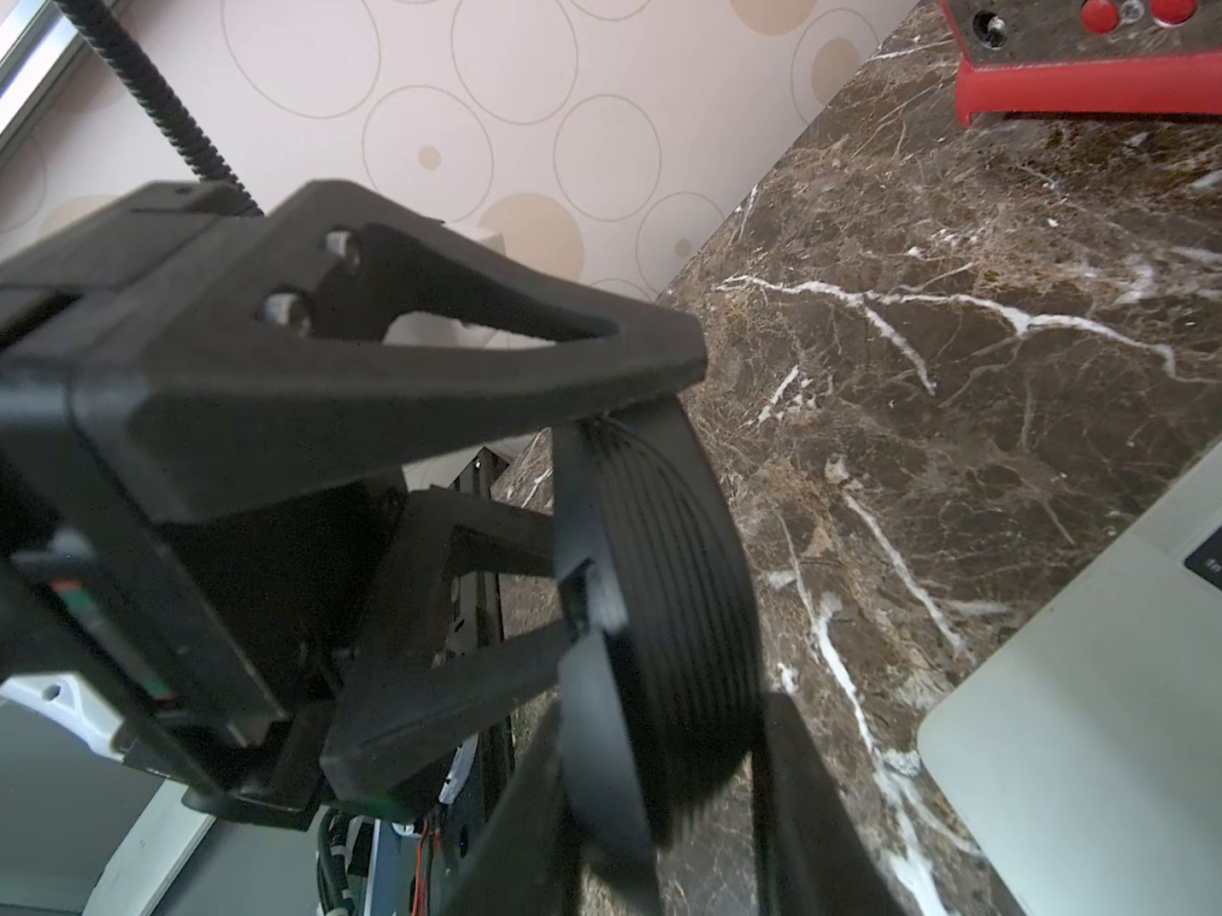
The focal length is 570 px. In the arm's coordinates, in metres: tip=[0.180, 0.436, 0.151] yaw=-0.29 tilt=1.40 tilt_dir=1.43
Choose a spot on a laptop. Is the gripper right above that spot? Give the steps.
Laptop: pixel (1183, 734)
Where the gripper would land: (975, 905)
Error right in the picture ≈ 0.066 m
Error up in the picture ≈ 0.023 m
Picture right, in the arm's axes = (cos(yaw), sin(yaw)) = (cos(-0.29), sin(-0.29)) = (0.958, -0.286)
Picture up, in the arm's axes = (-sin(yaw), cos(yaw)) = (0.286, 0.958)
Move = error right × picture right + error up × picture up = 0.066 × (0.958, -0.286) + 0.023 × (0.286, 0.958) = (0.070, 0.003) m
Goal = tip + move = (0.180, 0.436) + (0.070, 0.003) = (0.250, 0.439) m
Distance to move = √(0.070² + 0.003²) = 0.070 m
Lined up (within 0.02 m)? 0.070 ≥ 0.02, so no
